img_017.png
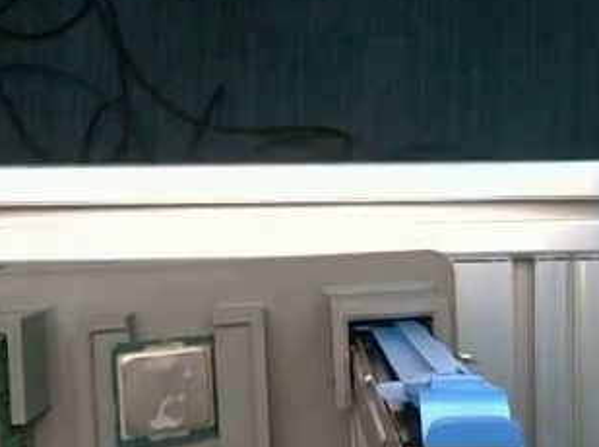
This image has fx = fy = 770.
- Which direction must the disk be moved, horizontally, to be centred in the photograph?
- Left
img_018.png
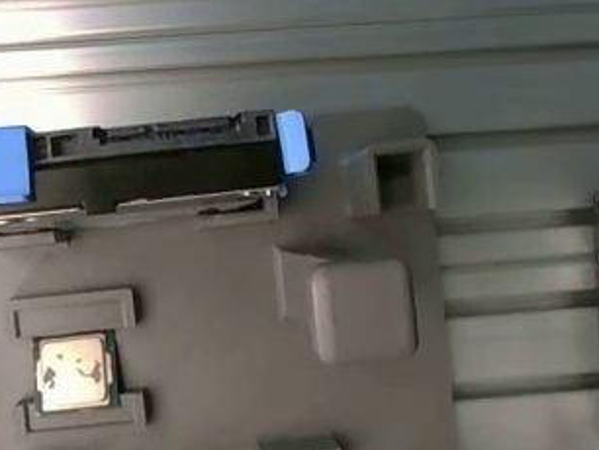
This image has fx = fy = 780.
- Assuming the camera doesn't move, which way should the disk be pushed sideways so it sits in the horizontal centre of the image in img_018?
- Right
